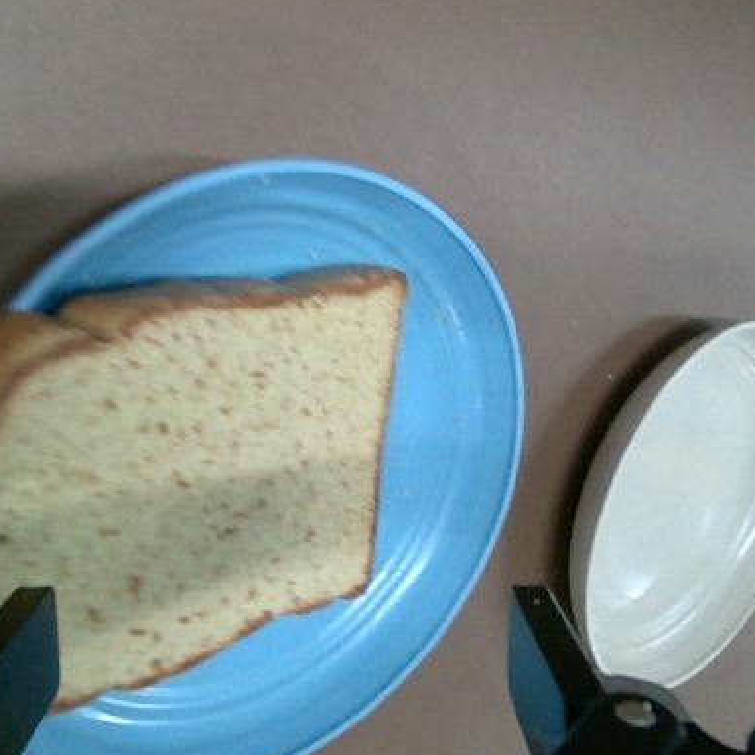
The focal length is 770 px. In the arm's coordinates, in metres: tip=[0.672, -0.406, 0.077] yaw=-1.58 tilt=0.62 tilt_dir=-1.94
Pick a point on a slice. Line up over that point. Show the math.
Slice: at (158, 452)
Where the gripper would land: (204, 516)
Gap right in the picture: about -0.010 m
Gap up in the picture: about 0.022 m
Picture right, in the arm's axes = (cos(yaw), sin(yaw)) = (cos(-1.58), sin(-1.58)) = (-0.009, -1.000)
Picture up, in the arm's axes = (-sin(yaw), cos(yaw)) = (1.000, -0.009)
Move = gap right * picture right + gap up * picture up = -0.010 * (-0.009, -1.000) + 0.022 * (1.000, -0.009) = (0.022, 0.010) m
Target = tip + move = (0.672, -0.406) + (0.022, 0.010) = (0.694, -0.396) m
Length of the move = sqrt(0.022^2 + 0.010^2) = 0.024 m
Lined up already (within 0.02 m)? 0.024 >= 0.02, so no
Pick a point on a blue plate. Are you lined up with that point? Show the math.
Blue plate: at (269, 700)
Where the gripper would land: (204, 516)
Gap right in the picture: about 0.027 m
Gap up in the picture: about -0.093 m
Picture right, in the arm's axes = (cos(yaw), sin(yaw)) = (cos(-1.58), sin(-1.58)) = (-0.009, -1.000)
Picture up, in the arm's axes = (-sin(yaw), cos(yaw)) = (1.000, -0.009)
Move = gap right * picture right + gap up * picture up = 0.027 * (-0.009, -1.000) + (-0.093) * (1.000, -0.009) = (-0.093, -0.026) m
Target = tip + move = (0.672, -0.406) + (-0.093, -0.026) = (0.579, -0.432) m
Length of the move = sqrt((-0.093)^2 + (-0.026)^2) = 0.097 m
Lined up (within 0.02 m)? 0.097 >= 0.02, so no
